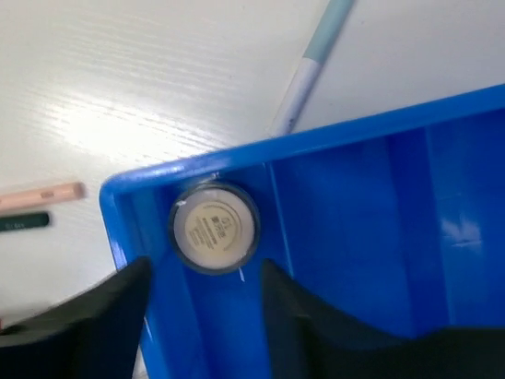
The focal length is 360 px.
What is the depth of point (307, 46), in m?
0.242
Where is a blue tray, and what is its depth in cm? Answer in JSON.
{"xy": [358, 230], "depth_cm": 25.7}
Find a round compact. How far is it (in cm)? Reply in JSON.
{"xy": [213, 228], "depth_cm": 23.9}
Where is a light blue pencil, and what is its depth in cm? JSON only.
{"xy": [311, 65], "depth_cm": 24.0}
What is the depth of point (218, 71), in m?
0.250
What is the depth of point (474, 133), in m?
0.239
